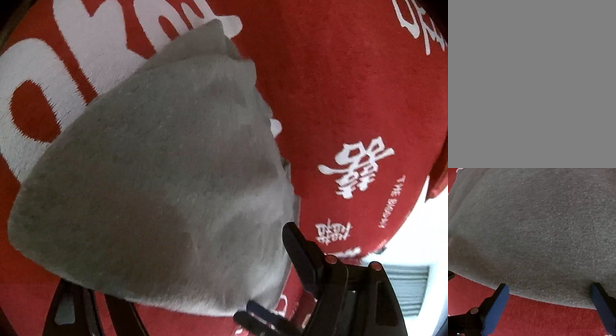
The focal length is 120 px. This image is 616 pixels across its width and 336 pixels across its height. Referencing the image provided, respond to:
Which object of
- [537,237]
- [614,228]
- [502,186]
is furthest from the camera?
[502,186]

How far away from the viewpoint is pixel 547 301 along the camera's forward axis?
0.120 m

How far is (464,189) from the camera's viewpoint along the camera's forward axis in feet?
0.724

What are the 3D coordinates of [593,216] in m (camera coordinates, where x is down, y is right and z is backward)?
(-0.035, 0.059, -0.107)

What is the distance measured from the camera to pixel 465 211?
20.3 centimetres

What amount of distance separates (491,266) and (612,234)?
0.474 feet

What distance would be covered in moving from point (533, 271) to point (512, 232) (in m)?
0.053

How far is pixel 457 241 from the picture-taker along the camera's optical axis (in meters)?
0.204

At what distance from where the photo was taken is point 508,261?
14.3 centimetres

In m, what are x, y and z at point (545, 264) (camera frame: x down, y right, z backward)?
(0.012, 0.014, -0.124)

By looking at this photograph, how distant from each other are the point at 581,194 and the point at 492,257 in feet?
0.426

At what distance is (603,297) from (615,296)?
2.5 cm

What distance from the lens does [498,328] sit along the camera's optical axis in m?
0.179

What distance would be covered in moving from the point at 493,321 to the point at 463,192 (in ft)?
0.848

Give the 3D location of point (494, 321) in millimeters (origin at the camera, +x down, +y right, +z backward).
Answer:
(52, -31, -81)

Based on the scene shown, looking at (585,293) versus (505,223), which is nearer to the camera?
(585,293)

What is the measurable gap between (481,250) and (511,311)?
9.6 cm

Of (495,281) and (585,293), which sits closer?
(585,293)

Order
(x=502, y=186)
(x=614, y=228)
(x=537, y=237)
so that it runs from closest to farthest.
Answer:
(x=614, y=228) < (x=537, y=237) < (x=502, y=186)

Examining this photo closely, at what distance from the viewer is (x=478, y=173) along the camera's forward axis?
7.98 inches

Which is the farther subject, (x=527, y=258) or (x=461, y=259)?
(x=461, y=259)

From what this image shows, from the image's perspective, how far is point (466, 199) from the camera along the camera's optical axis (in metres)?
0.207

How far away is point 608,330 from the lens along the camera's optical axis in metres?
0.062
